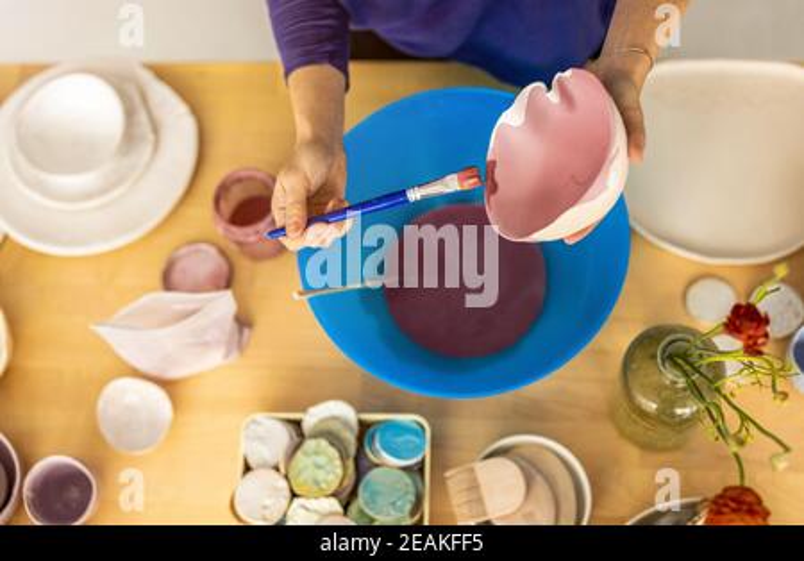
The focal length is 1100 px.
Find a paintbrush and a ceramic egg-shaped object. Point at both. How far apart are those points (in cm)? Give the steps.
Paintbrush: at (397, 199), depth ≈ 102.1 cm
Ceramic egg-shaped object: at (556, 159), depth ≈ 102.2 cm
Difference in the image plane ≈ 15.2 cm
Depth difference = 102.2 - 102.1 = 0.1 cm
Straight-line distance = sqrt(difference in the image plane^2 + depth difference^2) = sqrt(15.2^2 + 0.1^2) = 15.2 cm
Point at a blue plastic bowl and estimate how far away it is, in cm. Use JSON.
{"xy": [435, 156], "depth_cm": 121.6}
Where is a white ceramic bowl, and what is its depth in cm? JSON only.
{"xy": [70, 125], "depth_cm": 127.3}
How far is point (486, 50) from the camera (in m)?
1.264
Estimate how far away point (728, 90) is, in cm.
127.6
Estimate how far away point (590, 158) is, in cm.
98.4
